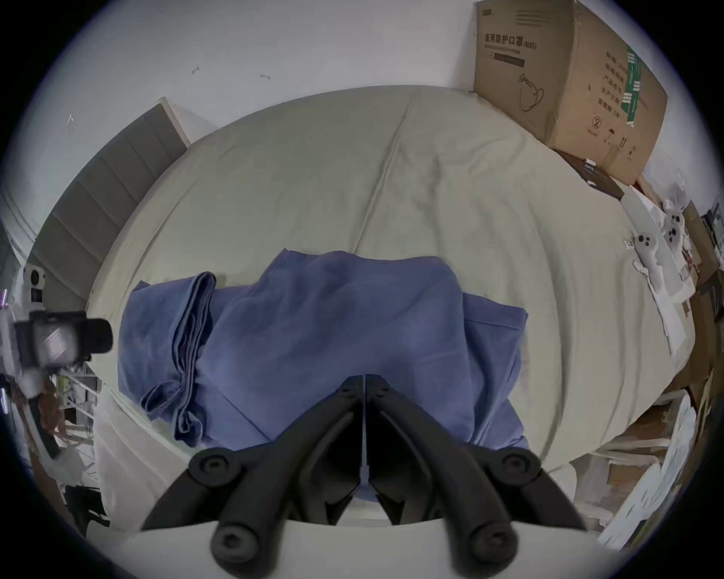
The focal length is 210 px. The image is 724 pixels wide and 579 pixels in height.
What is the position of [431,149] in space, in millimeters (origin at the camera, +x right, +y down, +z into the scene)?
(118, -236, 299)

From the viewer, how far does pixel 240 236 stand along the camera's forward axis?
255mm

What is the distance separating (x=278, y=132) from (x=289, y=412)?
0.61m

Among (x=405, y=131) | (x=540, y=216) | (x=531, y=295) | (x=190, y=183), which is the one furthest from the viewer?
(x=190, y=183)

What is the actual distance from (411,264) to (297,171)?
25.8 centimetres

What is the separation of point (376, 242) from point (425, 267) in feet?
0.20

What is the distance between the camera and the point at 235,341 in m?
0.15

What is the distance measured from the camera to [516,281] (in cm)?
17.8

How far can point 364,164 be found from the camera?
0.29m

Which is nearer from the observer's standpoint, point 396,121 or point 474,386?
point 474,386

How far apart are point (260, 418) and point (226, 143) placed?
2.631 feet

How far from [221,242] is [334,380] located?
9.87 inches

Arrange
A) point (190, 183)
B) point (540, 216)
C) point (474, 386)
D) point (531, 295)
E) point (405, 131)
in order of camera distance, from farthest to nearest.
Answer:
point (190, 183) > point (405, 131) > point (540, 216) > point (531, 295) > point (474, 386)

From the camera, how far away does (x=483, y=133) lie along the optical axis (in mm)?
334

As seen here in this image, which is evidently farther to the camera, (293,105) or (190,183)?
(293,105)

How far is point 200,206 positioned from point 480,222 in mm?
476

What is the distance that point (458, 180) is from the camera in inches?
9.99

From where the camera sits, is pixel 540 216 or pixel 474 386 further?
pixel 540 216

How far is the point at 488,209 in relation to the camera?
0.22 m

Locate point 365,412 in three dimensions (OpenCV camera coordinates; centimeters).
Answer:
(0.1, 5.4, 8.4)

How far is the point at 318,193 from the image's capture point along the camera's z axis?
0.27 meters

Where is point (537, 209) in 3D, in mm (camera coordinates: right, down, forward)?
(246, -113, 219)

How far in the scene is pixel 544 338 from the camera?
148mm
